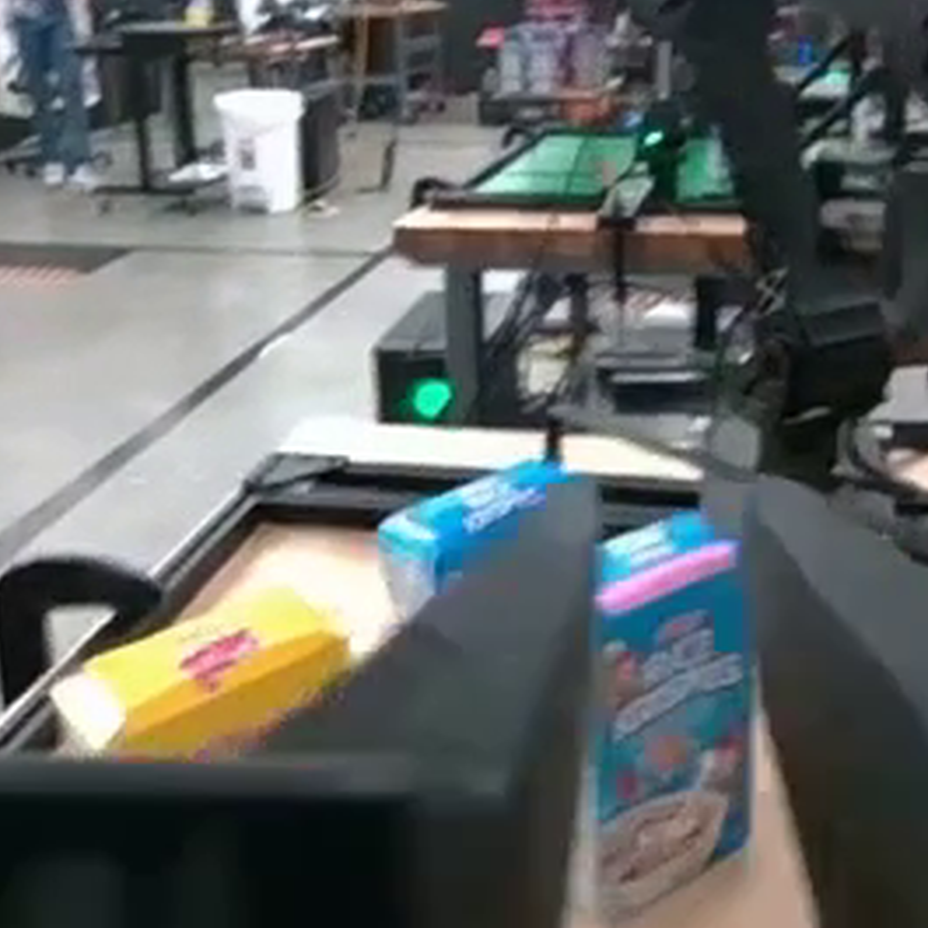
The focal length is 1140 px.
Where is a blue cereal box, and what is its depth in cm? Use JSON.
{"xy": [439, 537], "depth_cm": 40.5}
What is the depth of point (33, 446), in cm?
315.1
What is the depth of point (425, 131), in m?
5.818
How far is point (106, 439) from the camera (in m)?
3.190
